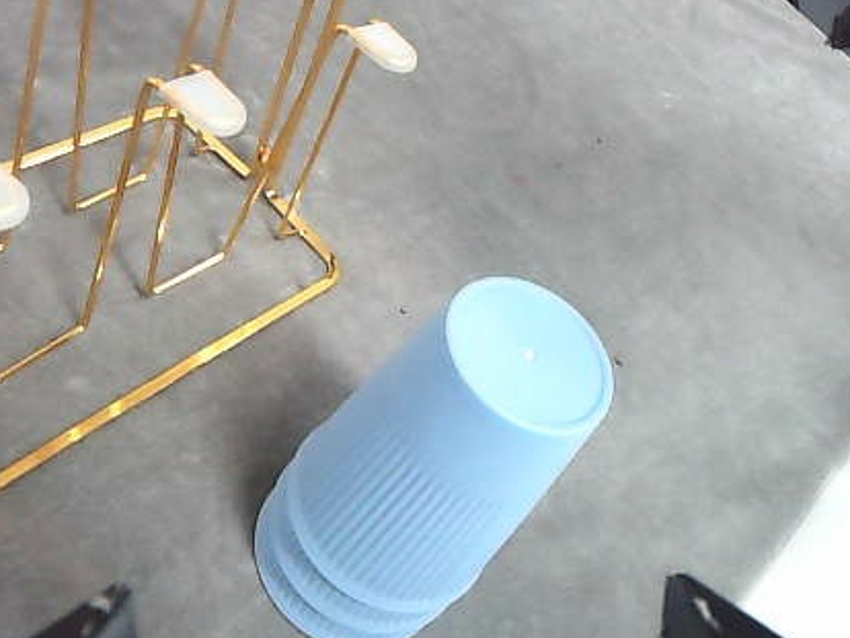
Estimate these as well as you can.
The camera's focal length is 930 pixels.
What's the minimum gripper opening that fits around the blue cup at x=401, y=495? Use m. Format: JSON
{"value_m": 0.070}
